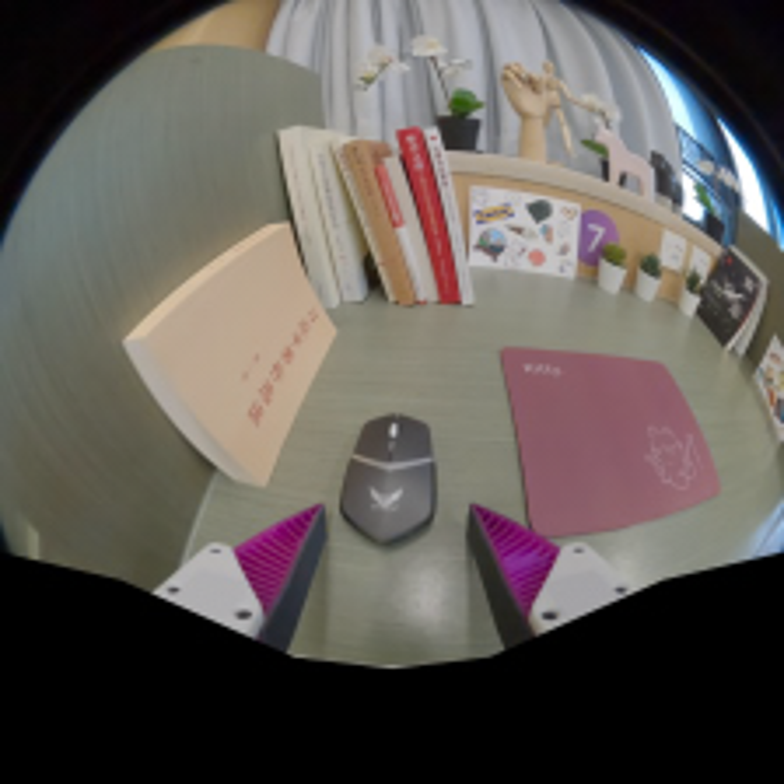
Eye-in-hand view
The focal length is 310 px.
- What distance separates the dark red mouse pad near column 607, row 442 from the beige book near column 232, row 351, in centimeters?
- 32.4cm
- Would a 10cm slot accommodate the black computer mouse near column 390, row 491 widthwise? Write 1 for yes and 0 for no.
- 1
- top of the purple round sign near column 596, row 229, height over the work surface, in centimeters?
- 13.4cm
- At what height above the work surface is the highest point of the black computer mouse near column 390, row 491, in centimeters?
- 2.9cm
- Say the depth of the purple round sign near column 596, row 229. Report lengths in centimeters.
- 42.0cm
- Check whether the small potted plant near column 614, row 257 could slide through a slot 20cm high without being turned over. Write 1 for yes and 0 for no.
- 1
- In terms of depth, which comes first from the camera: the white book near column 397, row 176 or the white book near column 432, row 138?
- the white book near column 432, row 138
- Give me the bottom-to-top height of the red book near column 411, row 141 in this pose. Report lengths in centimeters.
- 23.3cm
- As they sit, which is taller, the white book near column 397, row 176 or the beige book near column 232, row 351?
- the white book
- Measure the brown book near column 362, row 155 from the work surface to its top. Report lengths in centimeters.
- 22.0cm
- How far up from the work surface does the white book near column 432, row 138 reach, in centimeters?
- 23.5cm
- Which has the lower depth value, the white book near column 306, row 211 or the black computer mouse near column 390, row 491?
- the black computer mouse
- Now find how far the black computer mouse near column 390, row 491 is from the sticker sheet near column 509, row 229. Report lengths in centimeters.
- 48.8cm
